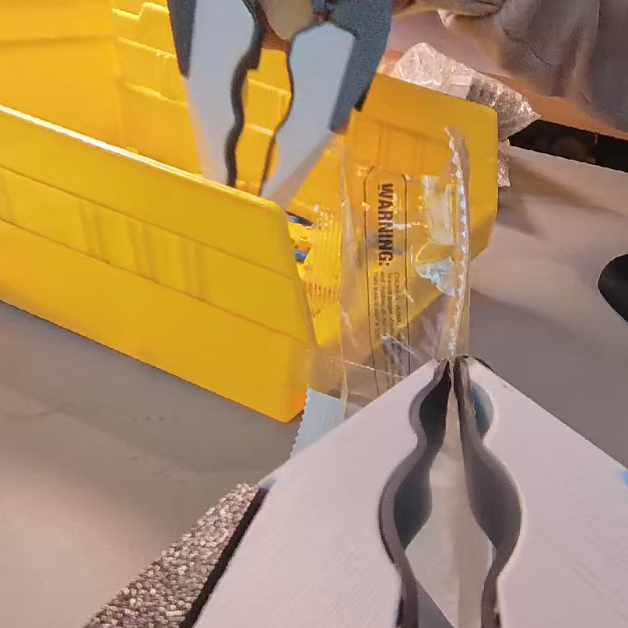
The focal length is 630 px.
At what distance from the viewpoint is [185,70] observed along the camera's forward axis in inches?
12.59

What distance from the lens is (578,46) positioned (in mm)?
391

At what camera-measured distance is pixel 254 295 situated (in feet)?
0.822

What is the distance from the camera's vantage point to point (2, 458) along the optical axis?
261 millimetres

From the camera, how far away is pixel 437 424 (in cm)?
11.9

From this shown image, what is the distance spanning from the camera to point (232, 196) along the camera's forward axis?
23.0cm

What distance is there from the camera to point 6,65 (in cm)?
45.5

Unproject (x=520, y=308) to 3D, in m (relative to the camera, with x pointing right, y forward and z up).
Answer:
(0.133, 0.389, 0.003)

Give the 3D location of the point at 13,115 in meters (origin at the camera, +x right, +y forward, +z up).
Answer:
(-0.101, 0.276, 0.066)

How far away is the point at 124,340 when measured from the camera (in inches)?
12.35

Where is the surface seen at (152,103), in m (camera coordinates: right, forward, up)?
(-0.100, 0.508, 0.136)

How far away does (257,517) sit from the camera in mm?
91

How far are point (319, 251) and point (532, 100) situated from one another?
401mm
